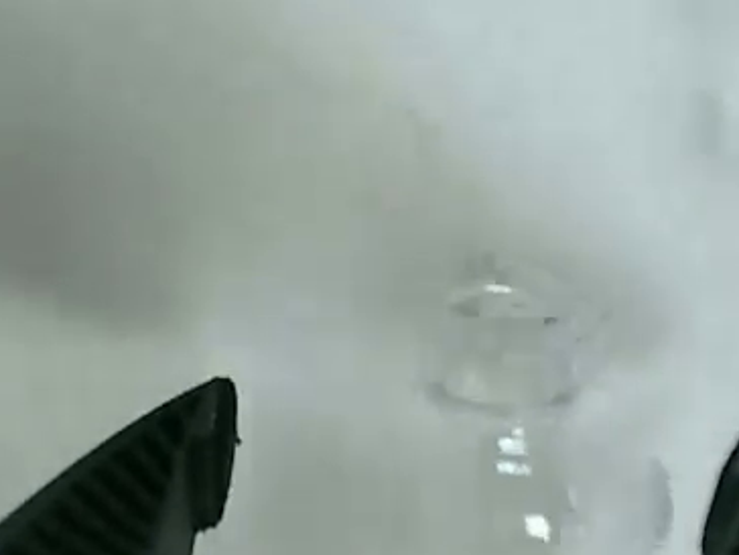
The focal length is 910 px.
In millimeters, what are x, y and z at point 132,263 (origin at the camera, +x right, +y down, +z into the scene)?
(-38, -2, 144)

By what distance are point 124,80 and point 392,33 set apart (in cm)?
3.9

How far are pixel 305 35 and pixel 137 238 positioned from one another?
0.041m

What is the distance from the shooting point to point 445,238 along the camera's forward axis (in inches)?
5.55

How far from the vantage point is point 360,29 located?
127 mm

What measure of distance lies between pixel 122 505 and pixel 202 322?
1.94 inches

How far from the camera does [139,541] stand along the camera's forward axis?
0.322 feet

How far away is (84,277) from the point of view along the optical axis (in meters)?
0.145

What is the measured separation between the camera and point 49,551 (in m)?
0.095

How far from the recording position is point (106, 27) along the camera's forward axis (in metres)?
0.127

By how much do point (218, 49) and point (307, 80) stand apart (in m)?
0.013

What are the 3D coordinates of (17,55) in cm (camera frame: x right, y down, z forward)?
(-5.0, -3.2, 12.9)

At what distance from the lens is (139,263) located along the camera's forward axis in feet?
0.473

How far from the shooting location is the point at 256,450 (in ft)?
0.529

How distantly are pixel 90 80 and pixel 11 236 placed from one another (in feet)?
0.097

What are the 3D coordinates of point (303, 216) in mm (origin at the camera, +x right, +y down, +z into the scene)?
(-10, -9, 140)

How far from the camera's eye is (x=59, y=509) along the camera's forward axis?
10.1cm
